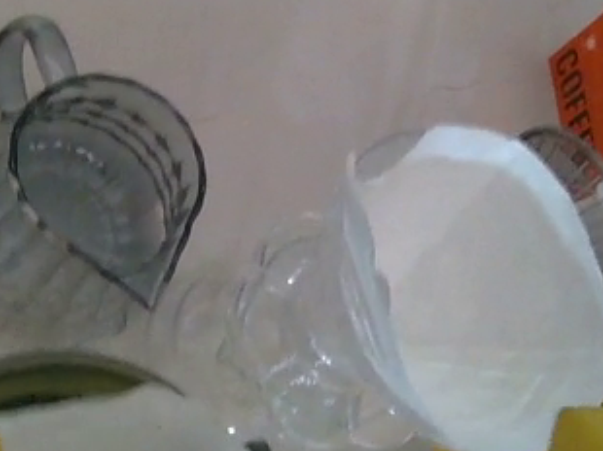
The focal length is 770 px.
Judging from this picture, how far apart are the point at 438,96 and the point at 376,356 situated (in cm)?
34.6

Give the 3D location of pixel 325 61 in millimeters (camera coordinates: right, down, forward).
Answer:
(15, -105, 485)

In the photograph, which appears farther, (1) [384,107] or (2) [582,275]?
(1) [384,107]

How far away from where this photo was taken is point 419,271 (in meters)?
0.245

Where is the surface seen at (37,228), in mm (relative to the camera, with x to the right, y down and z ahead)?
(-91, 1, 262)

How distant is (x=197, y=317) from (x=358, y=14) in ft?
0.809

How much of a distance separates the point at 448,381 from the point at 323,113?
10.30 inches

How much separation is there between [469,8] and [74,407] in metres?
0.495

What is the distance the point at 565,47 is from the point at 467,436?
0.452m

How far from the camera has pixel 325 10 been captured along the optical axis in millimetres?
499

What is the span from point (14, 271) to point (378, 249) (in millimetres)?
150

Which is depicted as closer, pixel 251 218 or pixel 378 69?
pixel 251 218

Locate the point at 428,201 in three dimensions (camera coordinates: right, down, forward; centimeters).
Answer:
(4.0, -0.8, 24.5)

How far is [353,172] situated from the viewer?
0.222m

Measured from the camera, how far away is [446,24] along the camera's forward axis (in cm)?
56.0

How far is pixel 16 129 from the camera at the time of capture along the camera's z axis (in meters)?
0.273

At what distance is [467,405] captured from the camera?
0.232 meters

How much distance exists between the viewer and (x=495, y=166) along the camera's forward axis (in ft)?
0.862

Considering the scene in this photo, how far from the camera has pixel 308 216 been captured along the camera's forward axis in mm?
440

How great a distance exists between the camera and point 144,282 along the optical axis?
27.8 cm

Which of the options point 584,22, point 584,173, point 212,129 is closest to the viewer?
point 212,129

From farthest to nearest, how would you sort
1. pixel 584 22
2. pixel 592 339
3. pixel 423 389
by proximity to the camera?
pixel 584 22 → pixel 592 339 → pixel 423 389

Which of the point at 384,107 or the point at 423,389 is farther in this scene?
the point at 384,107
